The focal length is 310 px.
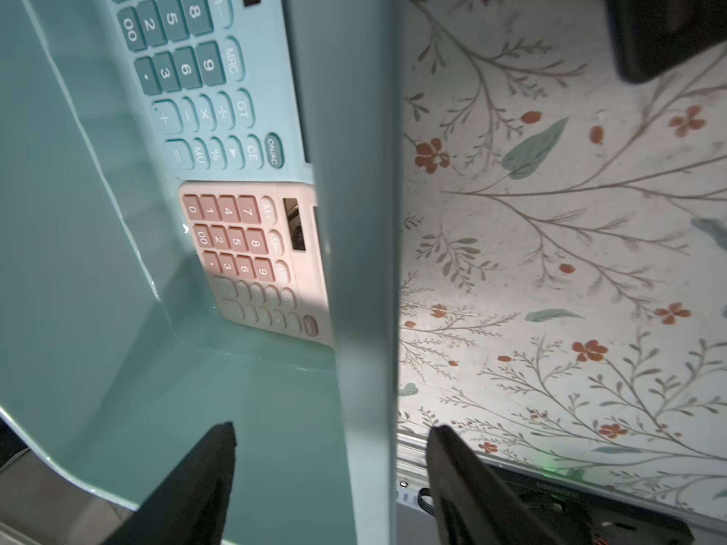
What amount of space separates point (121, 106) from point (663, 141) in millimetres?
306

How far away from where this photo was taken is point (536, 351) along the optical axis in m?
0.24

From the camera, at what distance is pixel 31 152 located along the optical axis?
0.15 metres

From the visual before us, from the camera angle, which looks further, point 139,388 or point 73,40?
point 139,388

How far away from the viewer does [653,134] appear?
15.9 cm

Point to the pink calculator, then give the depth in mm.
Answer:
(251, 254), 227 mm

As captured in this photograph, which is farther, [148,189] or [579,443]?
[579,443]

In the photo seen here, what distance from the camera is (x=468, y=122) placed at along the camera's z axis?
17.0 cm

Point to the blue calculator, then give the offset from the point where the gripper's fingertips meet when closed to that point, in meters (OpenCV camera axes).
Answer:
[203,84], offset (-0.087, -0.154, 0.077)

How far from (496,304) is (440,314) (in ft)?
0.13

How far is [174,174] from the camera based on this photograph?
21.0 cm

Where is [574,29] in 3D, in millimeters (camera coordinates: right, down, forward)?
(93, -101, 145)

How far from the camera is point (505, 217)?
19.2 cm

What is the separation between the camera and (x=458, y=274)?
0.22 meters

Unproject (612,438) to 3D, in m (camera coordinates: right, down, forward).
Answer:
(0.193, 0.121, 0.263)

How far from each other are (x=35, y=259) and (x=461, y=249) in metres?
0.26

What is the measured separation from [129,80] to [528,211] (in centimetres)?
26.0

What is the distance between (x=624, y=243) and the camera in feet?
0.61

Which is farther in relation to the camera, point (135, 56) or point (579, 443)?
point (579, 443)
